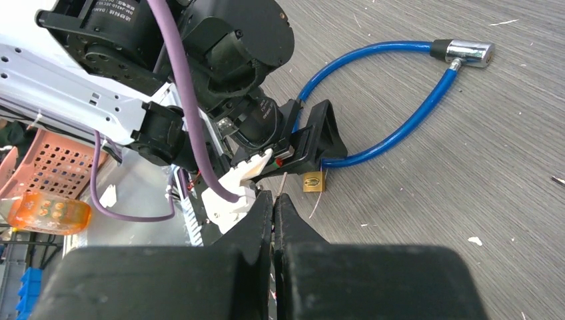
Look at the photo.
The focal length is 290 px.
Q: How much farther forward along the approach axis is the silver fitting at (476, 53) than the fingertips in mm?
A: The silver fitting at (476, 53) lies ahead of the gripper tips, along the gripper axis, by 197 millimetres.
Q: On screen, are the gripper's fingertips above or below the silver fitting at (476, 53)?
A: In the image, the gripper's fingertips are below the silver fitting at (476, 53).
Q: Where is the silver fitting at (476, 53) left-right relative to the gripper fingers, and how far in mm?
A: Centering the tool tip on the silver fitting at (476, 53) calls for a sideways translation of 210 millimetres right.
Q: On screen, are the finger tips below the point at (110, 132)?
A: Yes.
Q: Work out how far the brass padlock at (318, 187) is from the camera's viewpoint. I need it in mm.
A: The brass padlock at (318, 187) is at a depth of 368 millimetres.
